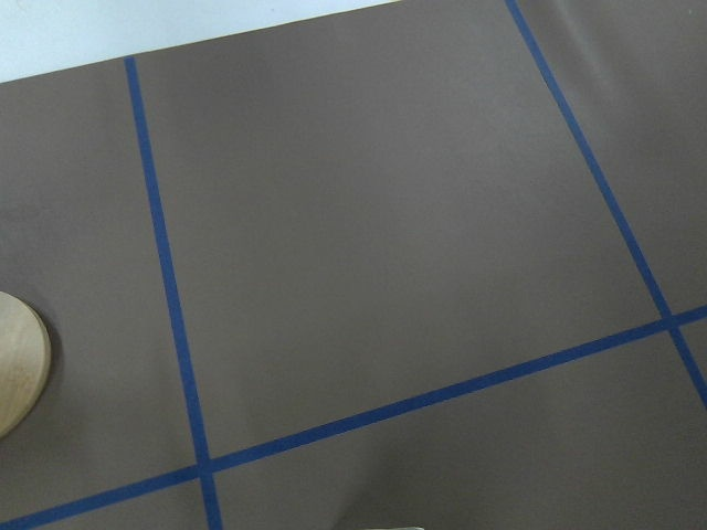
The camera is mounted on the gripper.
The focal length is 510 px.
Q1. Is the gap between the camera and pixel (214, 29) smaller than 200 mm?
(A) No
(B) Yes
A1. A

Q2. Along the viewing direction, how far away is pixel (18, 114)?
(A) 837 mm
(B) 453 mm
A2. B

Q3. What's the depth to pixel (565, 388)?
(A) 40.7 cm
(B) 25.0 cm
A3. A

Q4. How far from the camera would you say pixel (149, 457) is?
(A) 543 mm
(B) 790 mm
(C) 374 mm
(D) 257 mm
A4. C

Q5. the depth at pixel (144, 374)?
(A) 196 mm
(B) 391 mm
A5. B

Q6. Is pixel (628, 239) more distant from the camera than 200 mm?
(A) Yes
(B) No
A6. A

